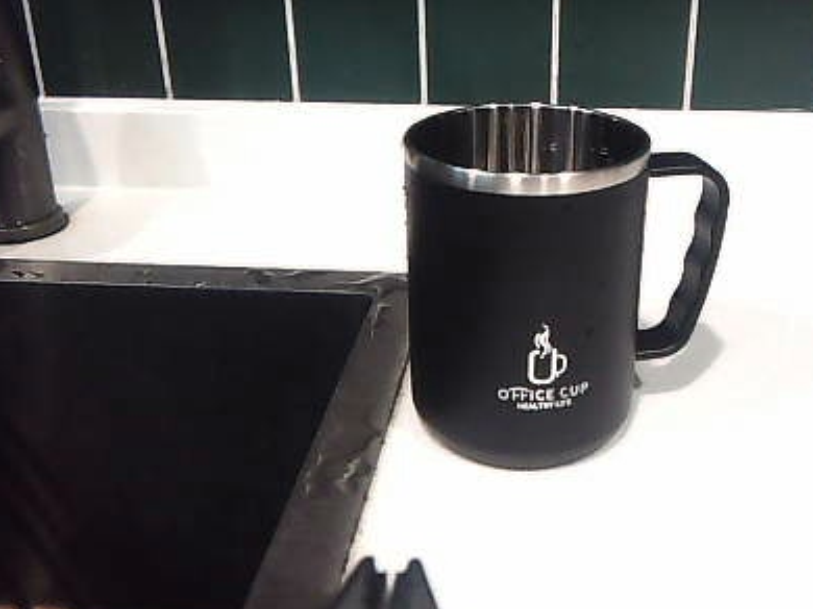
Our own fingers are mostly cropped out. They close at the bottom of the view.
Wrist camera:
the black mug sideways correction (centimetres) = right by 2
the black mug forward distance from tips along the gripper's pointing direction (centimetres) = 18
